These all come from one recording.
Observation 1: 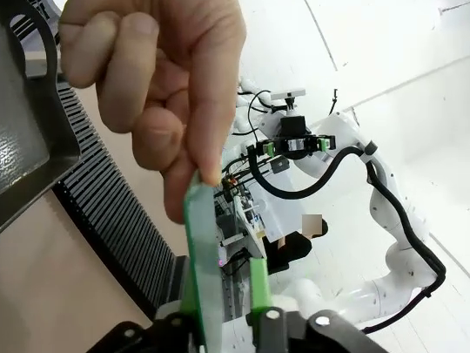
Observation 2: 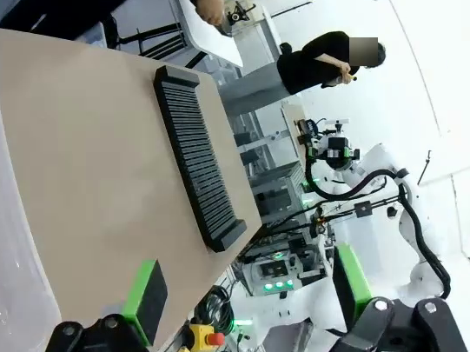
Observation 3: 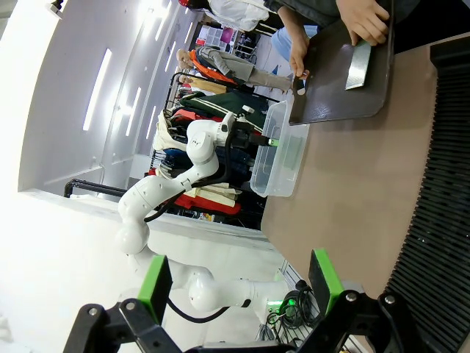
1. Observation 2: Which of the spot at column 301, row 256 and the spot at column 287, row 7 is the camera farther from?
The spot at column 287, row 7
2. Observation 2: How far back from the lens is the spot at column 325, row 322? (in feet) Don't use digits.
Three feet
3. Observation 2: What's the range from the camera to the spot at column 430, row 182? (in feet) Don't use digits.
Thirteen feet
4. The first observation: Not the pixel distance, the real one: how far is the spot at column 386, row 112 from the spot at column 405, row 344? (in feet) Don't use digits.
Ten feet
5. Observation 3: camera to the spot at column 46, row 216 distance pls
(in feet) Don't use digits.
Three feet
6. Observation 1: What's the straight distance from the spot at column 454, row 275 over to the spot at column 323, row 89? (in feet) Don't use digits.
Nine feet
